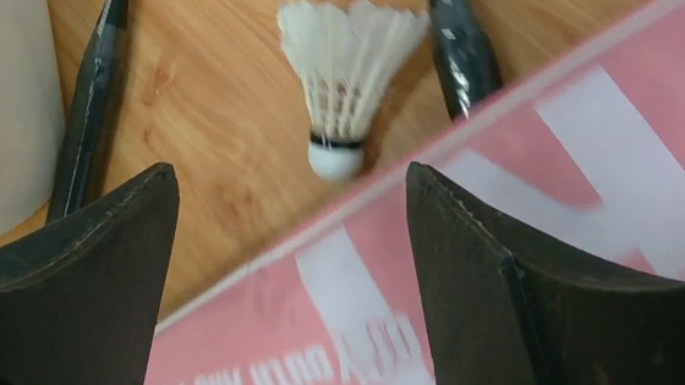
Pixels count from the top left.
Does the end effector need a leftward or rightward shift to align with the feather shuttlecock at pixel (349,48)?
right
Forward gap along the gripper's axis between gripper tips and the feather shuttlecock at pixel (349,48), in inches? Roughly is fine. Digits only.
3
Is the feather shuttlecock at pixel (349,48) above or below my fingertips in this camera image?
above
